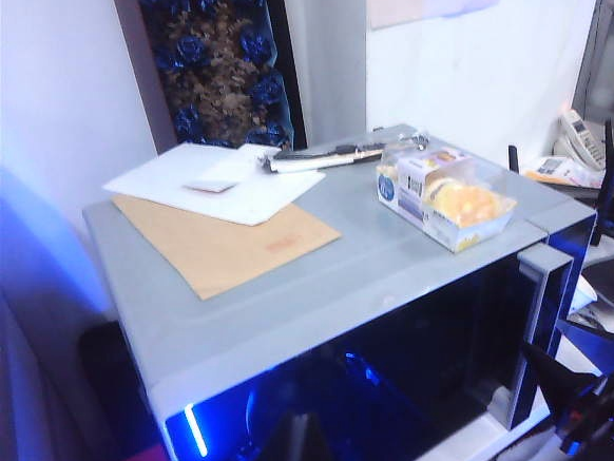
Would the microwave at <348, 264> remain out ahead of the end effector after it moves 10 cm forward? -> Yes
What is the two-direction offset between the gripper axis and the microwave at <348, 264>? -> Right 0.8 cm, down 15.5 cm
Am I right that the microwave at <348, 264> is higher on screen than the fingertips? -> Yes
